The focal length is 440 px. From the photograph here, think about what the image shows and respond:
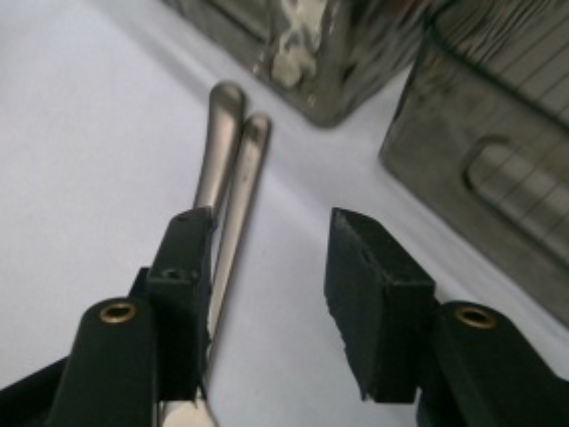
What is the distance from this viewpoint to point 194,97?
8.62 inches

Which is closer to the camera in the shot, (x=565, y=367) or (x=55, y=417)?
(x=55, y=417)

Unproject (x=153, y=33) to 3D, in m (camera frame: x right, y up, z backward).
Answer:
(-0.074, 0.102, -0.238)

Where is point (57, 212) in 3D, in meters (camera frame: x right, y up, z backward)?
(-0.108, 0.000, -0.196)

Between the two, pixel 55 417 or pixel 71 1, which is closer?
pixel 55 417

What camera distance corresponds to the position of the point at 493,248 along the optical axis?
0.176 m

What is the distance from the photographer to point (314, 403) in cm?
16.3

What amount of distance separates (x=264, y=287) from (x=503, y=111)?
10.4cm

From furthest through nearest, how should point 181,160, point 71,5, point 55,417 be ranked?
1. point 71,5
2. point 181,160
3. point 55,417

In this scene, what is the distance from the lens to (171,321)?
0.071 m

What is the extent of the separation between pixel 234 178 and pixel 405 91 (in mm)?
80

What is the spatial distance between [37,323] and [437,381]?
16.8 centimetres

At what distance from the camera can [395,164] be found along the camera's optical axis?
18.9cm

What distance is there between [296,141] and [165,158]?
0.063m

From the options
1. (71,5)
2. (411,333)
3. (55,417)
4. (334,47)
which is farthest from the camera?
(71,5)

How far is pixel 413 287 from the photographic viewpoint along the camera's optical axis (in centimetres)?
7.4

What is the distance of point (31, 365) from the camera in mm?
169

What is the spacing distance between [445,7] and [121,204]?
0.488ft

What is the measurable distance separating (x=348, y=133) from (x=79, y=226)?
0.133 metres

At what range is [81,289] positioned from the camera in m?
0.181

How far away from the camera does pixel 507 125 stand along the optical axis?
0.432 feet

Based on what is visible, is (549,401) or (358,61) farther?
(358,61)

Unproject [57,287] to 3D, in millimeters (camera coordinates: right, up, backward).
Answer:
(-100, -33, -182)
